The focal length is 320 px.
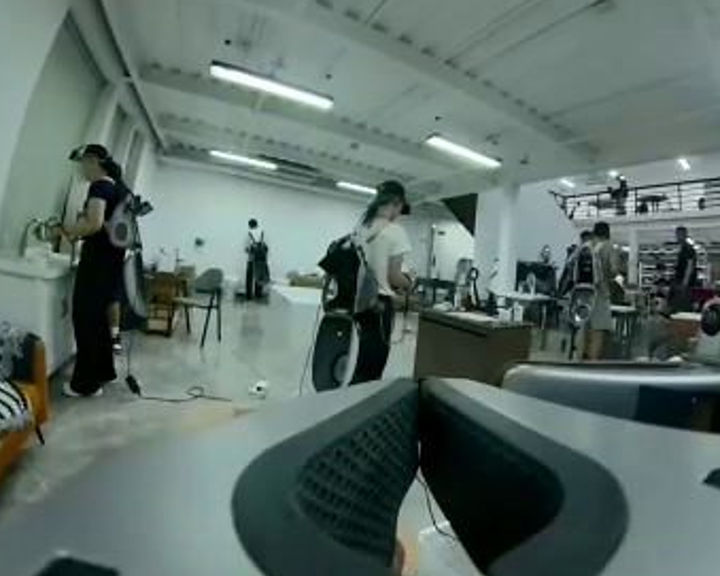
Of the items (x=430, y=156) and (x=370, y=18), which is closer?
(x=370, y=18)

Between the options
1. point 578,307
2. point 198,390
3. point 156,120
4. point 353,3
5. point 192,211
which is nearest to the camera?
point 353,3

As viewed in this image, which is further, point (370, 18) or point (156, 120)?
point (156, 120)

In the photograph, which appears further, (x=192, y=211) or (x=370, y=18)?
(x=192, y=211)

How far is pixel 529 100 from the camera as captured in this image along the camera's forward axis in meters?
2.732

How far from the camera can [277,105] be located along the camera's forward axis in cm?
365.1

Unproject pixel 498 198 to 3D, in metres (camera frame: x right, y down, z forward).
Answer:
(2.135, -1.351, 4.535)

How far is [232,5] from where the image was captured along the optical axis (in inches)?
75.82

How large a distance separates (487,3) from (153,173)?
530.4cm

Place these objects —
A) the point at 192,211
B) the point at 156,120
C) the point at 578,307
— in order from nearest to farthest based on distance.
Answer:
the point at 578,307 < the point at 156,120 < the point at 192,211

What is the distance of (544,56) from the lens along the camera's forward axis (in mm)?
1963

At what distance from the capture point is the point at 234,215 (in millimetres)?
5250

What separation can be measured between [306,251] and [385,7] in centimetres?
423.1

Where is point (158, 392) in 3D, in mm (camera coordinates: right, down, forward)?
(-1504, 812, 2282)

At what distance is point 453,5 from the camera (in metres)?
1.652

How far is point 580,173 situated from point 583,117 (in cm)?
105.6

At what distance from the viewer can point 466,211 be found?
4.630 meters

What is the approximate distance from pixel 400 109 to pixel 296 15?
75.51 inches

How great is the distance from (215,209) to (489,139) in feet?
14.639

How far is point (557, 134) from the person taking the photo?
3160 mm

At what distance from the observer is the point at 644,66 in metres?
1.657

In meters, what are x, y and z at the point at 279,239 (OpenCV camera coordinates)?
(-1.397, -0.810, 5.491)

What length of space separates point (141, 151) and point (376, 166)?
3.838 m
